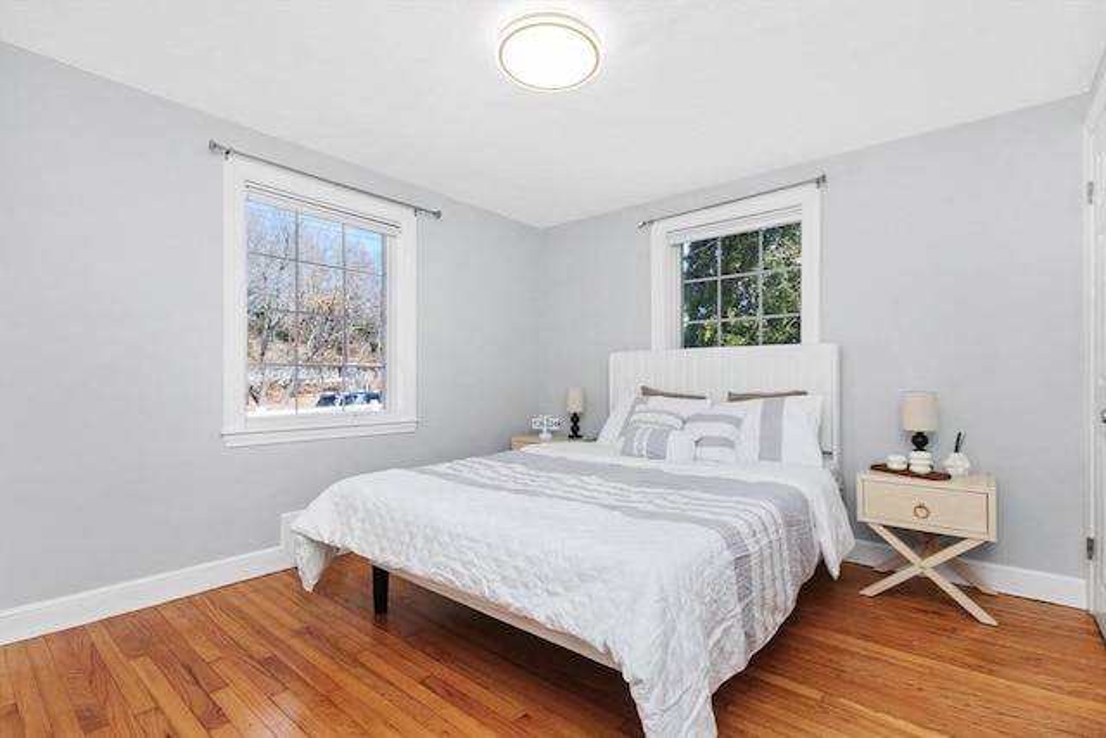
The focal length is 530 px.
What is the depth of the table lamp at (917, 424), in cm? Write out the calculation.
Edge pixels: (919, 390), (919, 451)
Real size ≈ 30.6 cm
Apparent size = 451 - 390 = 61 px
Distance = focal length × real size / apparent size = 530 × 30.6 / 61 = 265.9 cm
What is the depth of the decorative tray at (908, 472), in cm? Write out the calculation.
Edge pixels: (869, 466), (951, 478)
Real size ≈ 39.4 cm
Apparent size = √((951 - 869)² + (478 - 466)²) = 83 px
Distance = focal length × real size / apparent size = 530 × 39.4 / 83 = 251.6 cm
